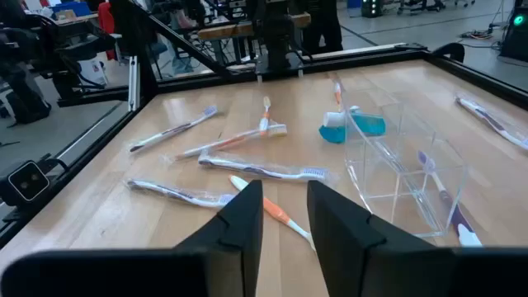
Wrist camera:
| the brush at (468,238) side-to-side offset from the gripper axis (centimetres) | right by 17.0 |
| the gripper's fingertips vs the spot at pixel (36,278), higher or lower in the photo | higher |
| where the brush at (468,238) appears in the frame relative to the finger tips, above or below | below |
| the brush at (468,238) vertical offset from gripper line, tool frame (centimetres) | down by 10.2 |
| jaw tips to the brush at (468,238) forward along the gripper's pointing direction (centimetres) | 9.5 |
